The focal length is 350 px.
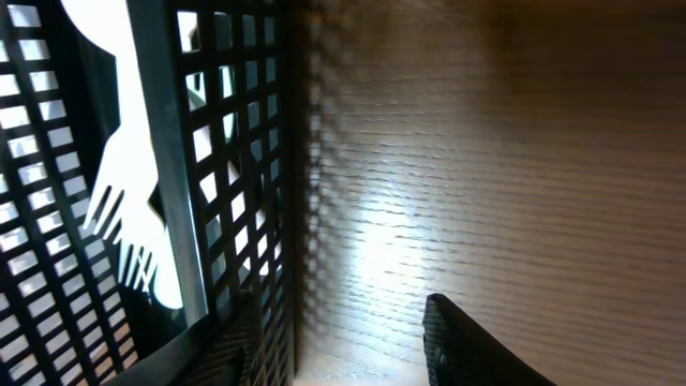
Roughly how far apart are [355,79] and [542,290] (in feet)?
0.39

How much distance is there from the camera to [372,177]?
15.0 centimetres

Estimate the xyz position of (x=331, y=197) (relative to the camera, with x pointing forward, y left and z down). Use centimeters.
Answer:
(16.0, 0.4, 0.3)

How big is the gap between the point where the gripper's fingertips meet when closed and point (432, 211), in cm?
7.2

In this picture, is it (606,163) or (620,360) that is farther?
(620,360)

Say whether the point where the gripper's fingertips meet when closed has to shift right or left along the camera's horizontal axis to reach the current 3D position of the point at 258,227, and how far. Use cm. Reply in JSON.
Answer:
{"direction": "left", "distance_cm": 3.0}

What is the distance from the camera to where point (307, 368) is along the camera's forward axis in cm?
21.4

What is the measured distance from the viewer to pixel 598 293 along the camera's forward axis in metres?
0.14

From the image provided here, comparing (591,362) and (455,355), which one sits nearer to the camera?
(455,355)

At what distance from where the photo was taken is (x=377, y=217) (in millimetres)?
157

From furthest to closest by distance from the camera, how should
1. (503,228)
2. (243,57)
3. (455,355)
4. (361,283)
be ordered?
(361,283) > (503,228) > (243,57) > (455,355)

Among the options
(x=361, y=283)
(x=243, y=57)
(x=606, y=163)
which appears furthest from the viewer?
(x=361, y=283)

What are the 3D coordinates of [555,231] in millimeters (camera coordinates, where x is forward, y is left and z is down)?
(138, -86, 16)

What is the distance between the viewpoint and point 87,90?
155 millimetres

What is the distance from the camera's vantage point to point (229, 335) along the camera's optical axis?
7.3 cm

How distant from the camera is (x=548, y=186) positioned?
0.432 ft

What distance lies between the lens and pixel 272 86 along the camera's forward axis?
4.91 inches

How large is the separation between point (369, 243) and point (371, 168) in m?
0.04

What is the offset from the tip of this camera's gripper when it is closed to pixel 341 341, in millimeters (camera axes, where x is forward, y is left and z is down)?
(101, -1, 50)

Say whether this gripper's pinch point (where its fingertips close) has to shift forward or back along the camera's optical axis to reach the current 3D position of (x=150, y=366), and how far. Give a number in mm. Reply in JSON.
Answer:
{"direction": "back", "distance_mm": 39}

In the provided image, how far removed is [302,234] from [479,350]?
11.8cm

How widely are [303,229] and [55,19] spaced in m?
0.14

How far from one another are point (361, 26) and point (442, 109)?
43mm

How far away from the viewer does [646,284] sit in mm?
136

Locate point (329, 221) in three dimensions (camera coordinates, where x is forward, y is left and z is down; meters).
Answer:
(0.165, 0.005, 0.014)

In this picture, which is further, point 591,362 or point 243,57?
point 591,362

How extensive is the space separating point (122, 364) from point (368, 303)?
15.3cm
